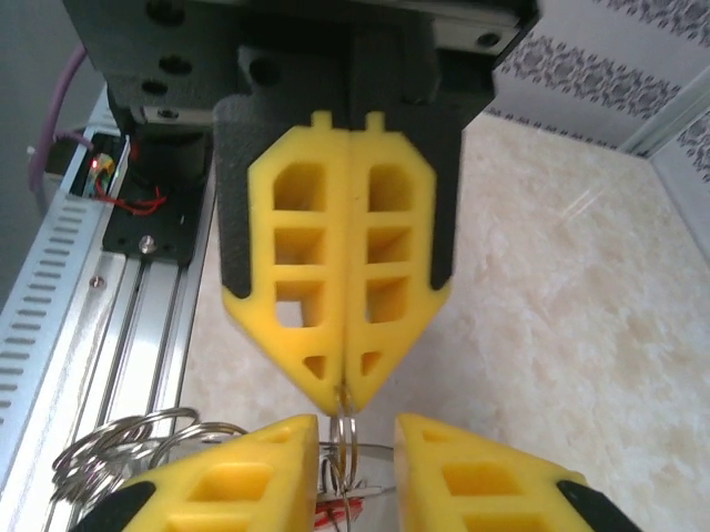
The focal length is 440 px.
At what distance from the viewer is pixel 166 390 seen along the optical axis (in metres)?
0.315

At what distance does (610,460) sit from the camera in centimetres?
41.0

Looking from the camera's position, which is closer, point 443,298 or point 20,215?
point 443,298

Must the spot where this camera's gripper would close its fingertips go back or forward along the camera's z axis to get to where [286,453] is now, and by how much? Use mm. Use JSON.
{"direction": "back", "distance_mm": 20}

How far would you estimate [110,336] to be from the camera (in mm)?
324

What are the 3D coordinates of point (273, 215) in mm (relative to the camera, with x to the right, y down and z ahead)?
(-16, -11, 85)

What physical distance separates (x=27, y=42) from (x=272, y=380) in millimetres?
433

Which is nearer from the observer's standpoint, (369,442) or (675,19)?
(369,442)

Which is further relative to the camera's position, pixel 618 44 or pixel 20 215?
pixel 618 44

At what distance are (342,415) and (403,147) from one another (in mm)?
59

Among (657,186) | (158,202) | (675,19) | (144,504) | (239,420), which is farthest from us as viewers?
(657,186)

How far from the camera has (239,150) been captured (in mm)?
82

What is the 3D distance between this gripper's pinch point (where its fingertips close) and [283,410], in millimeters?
260

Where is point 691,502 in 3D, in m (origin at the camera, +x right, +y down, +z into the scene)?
(0.322, 0.222, 0.414)

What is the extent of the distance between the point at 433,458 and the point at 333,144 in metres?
0.060

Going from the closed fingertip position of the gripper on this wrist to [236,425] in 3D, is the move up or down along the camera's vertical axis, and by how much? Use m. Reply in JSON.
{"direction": "down", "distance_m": 0.078}

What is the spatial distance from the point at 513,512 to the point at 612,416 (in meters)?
0.465

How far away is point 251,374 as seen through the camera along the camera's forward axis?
344mm

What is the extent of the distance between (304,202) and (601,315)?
0.517m

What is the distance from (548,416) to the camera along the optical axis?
41.3 cm

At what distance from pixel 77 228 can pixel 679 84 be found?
2.963ft

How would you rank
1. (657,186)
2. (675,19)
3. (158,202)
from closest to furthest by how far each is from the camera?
(158,202), (675,19), (657,186)

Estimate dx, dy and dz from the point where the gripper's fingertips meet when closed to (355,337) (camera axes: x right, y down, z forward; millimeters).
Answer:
(-1, -21, 1)

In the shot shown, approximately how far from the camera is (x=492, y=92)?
0.122 meters

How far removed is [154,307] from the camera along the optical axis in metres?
0.347

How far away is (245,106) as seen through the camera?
82 mm

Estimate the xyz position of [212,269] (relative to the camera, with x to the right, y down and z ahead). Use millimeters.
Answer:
(-124, -1, 380)
